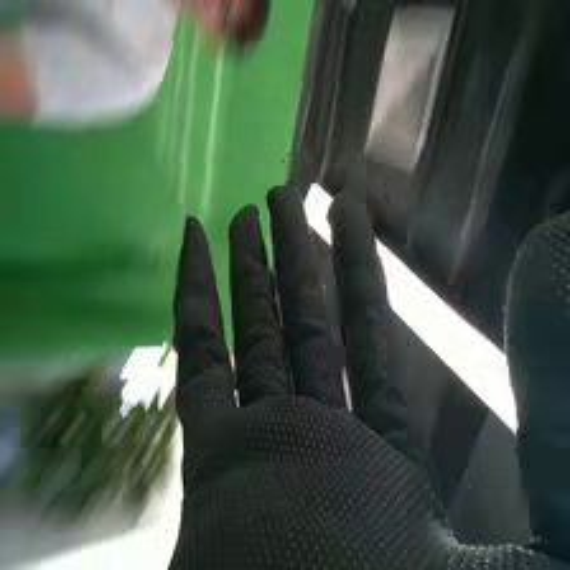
1. Work out how far the spot at pixel 115,133 is from the camera's viewpoint. Use cm. Round it. Spell it out.
ninety-two centimetres
2. What's the depth to the spot at pixel 253,75? Use cm. Round it. Spell it out.
one hundred twenty centimetres
3. what is distance of the spot at pixel 204,212 to the camera
Use cm. Round it. Spell it out.
one hundred twenty-one centimetres
4. Say the depth of the spot at pixel 288,120. Use cm. Round it. Spell it out.
one hundred thirty-two centimetres
5. is the spot at pixel 293,47 closer than 60 centimetres to the camera
no
